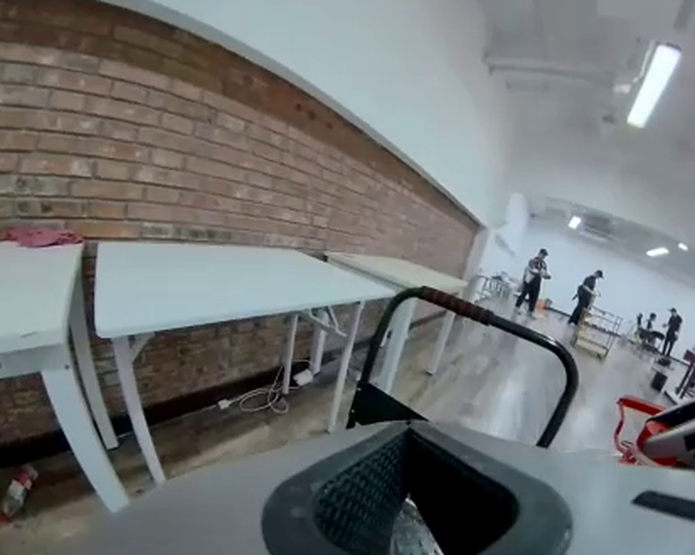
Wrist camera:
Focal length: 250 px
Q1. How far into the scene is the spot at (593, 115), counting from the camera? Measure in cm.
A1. Estimated at 200.2 centimeters.

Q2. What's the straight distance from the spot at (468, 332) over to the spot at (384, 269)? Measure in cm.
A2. About 224.8 centimeters.

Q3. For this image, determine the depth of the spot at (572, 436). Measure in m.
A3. Its depth is about 1.097 meters.

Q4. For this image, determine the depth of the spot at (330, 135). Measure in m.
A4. Somewhere near 1.183 meters.

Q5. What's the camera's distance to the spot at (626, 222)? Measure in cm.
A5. It's about 216.0 centimeters away.

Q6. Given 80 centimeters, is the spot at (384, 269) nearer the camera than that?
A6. no

